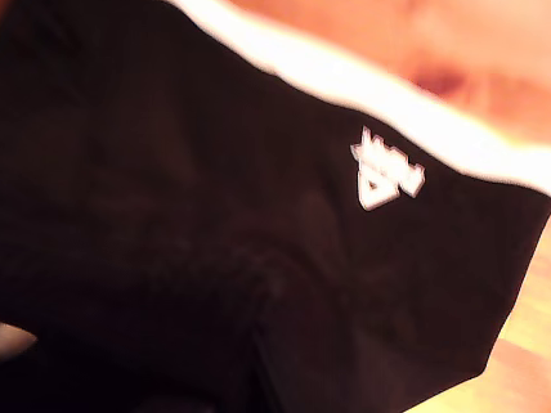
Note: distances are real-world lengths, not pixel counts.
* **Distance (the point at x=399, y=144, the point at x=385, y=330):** 129 mm
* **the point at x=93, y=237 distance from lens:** 378 mm
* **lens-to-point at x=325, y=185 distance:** 399 mm
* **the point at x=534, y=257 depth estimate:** 383 mm
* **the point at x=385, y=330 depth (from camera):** 364 mm
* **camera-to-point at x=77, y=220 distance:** 382 mm
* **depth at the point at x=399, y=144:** 412 mm
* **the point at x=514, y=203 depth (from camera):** 398 mm
